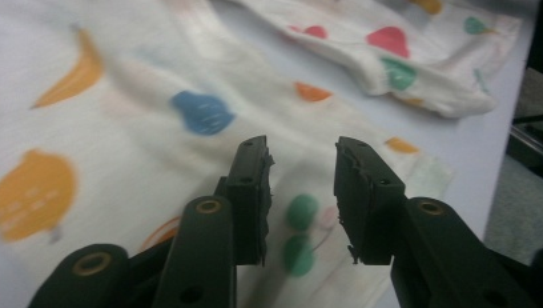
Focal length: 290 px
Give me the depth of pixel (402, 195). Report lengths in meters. 0.074 meters
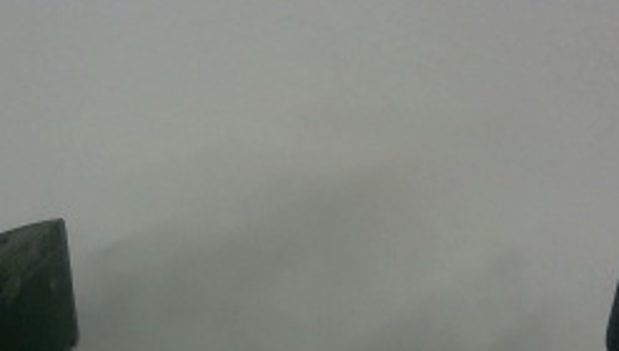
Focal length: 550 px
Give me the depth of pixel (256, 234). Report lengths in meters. 0.142 meters
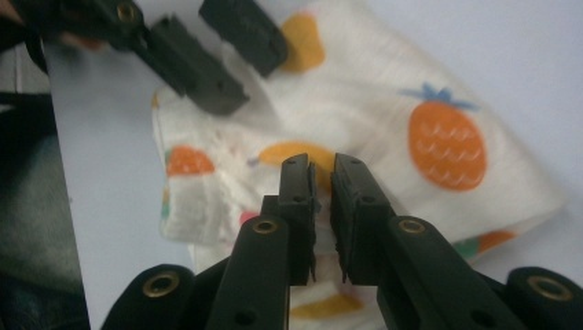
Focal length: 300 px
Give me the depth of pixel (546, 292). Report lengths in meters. 0.049 meters
